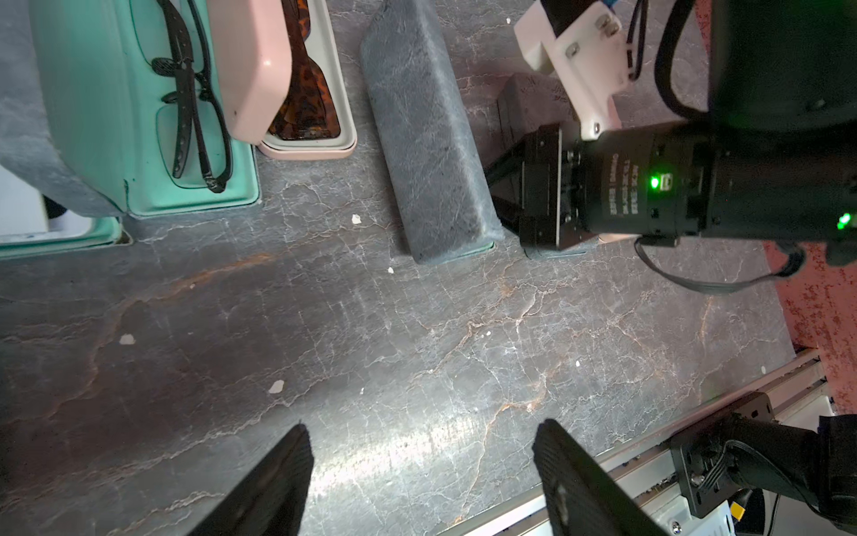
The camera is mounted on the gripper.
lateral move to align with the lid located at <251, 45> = Left 8.1 cm.
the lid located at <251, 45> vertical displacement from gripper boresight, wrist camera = Up 11.1 cm.
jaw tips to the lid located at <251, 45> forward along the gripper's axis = 10.6 cm.
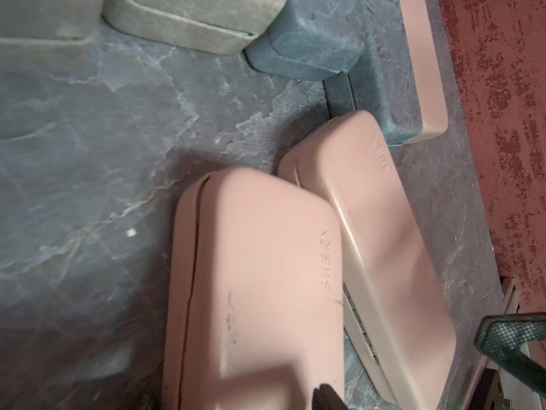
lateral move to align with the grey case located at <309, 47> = Right 3.4 cm.
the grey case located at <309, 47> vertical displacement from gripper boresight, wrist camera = Up 10.2 cm.
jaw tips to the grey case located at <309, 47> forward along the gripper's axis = 9.5 cm.
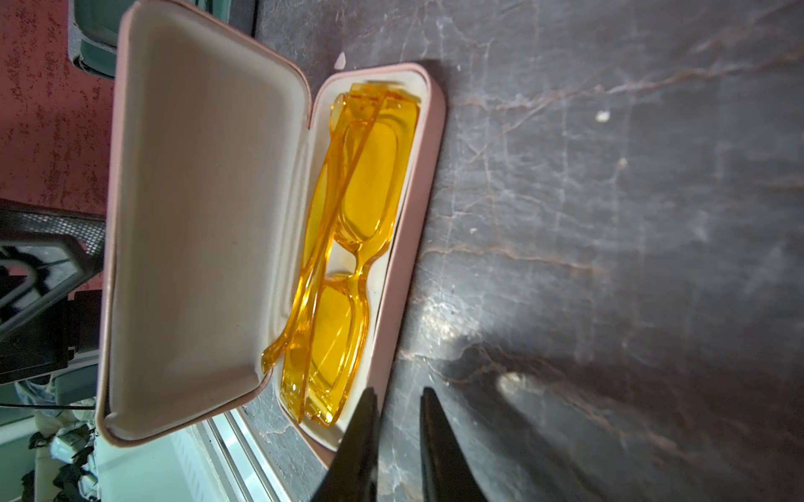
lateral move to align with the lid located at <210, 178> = Left 7.9 cm.
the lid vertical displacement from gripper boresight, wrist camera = Up 5.9 cm.
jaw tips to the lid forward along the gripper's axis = 5.4 cm.
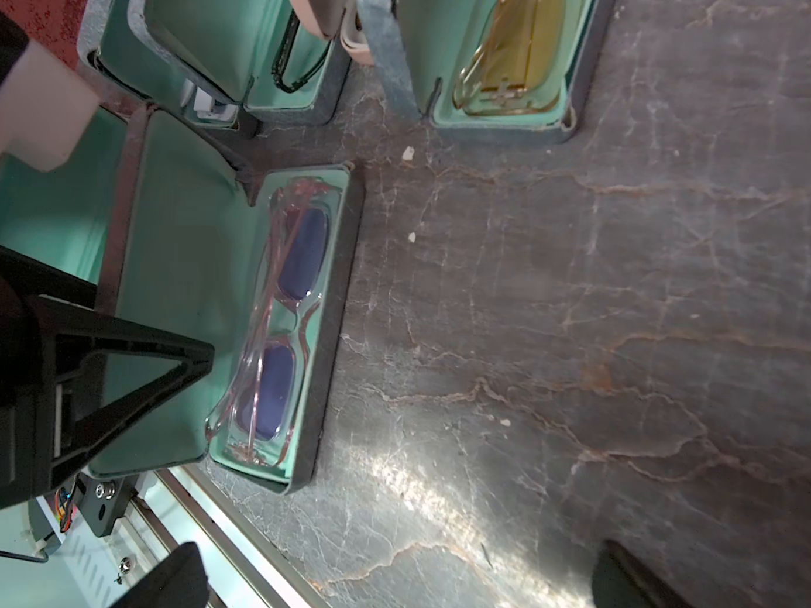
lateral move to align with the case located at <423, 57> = Right 1.0 cm.
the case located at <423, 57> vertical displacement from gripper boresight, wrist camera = Up 11.5 cm.
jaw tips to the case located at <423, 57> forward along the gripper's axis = 13.7 cm.
